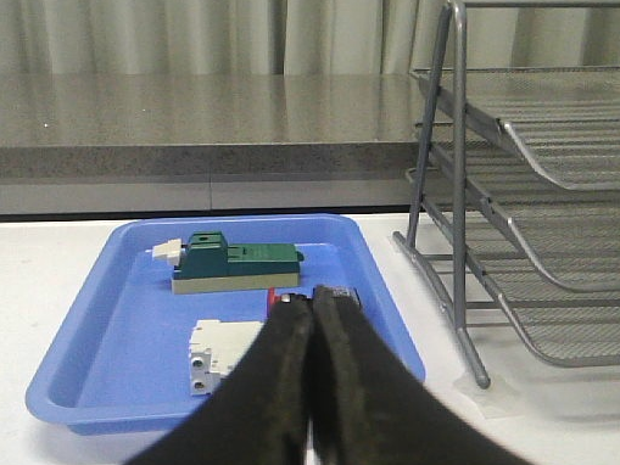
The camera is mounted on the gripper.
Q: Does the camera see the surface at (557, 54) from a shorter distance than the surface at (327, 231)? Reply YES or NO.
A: NO
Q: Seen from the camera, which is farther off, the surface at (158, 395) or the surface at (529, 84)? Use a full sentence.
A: Given the surface at (158, 395) and the surface at (529, 84), the farther one from the lens is the surface at (529, 84).
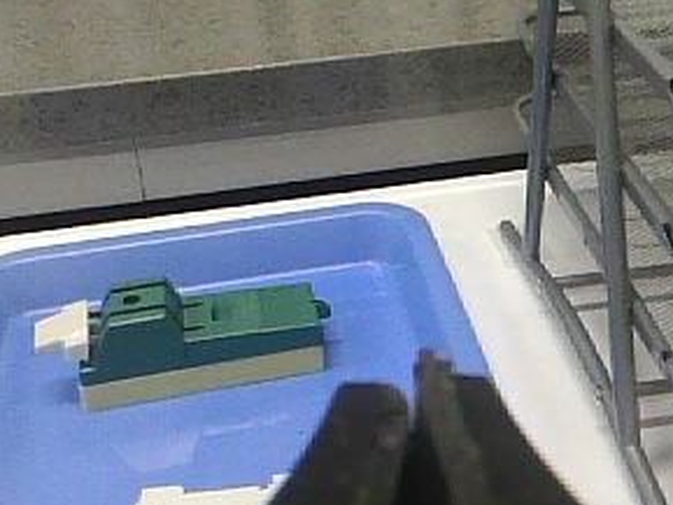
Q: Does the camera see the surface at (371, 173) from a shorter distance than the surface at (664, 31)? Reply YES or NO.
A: NO
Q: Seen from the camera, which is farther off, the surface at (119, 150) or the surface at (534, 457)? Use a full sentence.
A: Given the surface at (119, 150) and the surface at (534, 457), the farther one from the lens is the surface at (119, 150).
